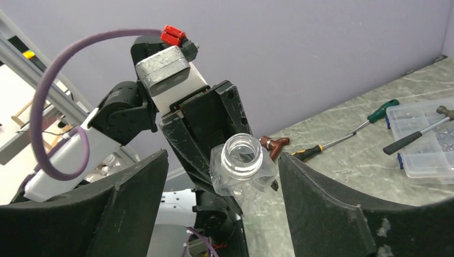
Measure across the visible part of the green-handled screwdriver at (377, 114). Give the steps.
Actual size ≈ 13.5 cm
Opposite edges: (354, 133), (397, 100)
Size in pixels = √((397 - 354)² + (133 - 100)²) = 54 px
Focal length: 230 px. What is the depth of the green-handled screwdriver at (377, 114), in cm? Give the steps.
Depth = focal length × actual size / size in pixels = 230 × 13.5 / 54 = 57.5 cm
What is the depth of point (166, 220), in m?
0.464
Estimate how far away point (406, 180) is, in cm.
47.7
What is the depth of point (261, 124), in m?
0.750
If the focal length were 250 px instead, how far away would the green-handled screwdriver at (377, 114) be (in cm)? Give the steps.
Depth = focal length × actual size / size in pixels = 250 × 13.5 / 54 = 62.5 cm
